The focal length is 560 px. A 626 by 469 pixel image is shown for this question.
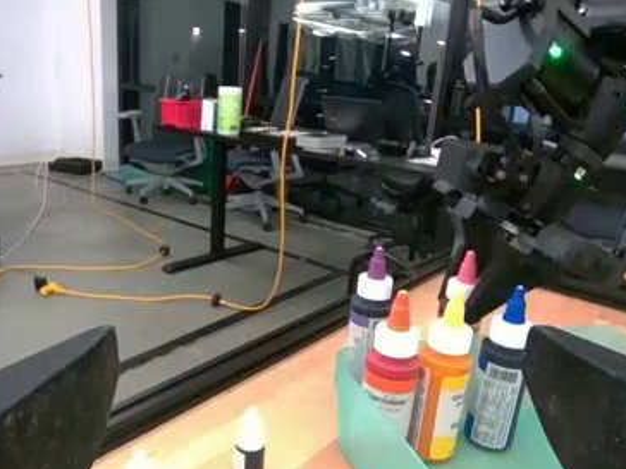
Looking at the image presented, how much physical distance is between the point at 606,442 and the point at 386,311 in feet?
1.178

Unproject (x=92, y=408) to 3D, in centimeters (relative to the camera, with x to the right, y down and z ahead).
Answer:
(-3.8, 2.9, 9.1)

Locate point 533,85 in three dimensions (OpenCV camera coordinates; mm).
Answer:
(141, -96, 371)

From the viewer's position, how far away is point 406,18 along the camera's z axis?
3.507 m

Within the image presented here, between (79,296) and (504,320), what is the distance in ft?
7.700

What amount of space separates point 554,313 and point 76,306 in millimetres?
2051

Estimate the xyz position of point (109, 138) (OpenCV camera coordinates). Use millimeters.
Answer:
(-1665, -782, 4463)

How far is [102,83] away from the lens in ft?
14.190

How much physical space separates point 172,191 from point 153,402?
4.027 meters

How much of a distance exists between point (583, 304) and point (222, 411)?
0.562m

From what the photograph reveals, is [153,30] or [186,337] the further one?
[153,30]

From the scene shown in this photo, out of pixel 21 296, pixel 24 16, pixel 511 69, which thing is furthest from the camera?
pixel 24 16

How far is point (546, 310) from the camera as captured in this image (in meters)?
0.743

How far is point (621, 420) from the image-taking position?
8.3cm

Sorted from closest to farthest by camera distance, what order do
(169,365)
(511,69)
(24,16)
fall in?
1. (511,69)
2. (169,365)
3. (24,16)

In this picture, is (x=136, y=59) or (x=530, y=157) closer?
(x=530, y=157)

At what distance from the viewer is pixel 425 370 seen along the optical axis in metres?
0.363

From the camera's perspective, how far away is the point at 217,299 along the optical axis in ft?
8.181

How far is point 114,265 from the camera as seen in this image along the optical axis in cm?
278.4

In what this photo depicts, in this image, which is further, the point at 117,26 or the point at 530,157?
the point at 117,26

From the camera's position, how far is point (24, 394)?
2.84 inches

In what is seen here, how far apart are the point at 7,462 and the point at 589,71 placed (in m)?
0.396

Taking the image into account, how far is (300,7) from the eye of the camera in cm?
366.9
